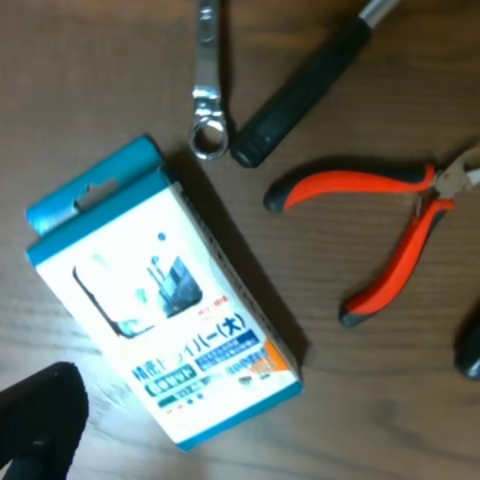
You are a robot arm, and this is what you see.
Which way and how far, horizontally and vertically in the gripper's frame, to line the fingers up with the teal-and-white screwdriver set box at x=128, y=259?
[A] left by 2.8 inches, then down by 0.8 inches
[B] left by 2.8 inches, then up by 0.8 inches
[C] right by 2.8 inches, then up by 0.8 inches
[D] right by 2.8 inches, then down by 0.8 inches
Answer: [A] left by 2.8 inches, then down by 0.8 inches
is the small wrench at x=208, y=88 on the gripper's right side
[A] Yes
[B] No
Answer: [B] No
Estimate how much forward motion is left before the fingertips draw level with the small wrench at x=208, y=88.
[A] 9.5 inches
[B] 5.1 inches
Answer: [B] 5.1 inches
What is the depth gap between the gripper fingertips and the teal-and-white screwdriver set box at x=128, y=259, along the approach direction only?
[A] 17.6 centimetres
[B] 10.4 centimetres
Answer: [B] 10.4 centimetres
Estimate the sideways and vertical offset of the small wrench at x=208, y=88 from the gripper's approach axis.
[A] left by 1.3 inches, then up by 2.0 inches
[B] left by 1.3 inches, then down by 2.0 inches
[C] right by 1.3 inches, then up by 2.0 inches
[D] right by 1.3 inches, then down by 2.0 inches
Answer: [A] left by 1.3 inches, then up by 2.0 inches
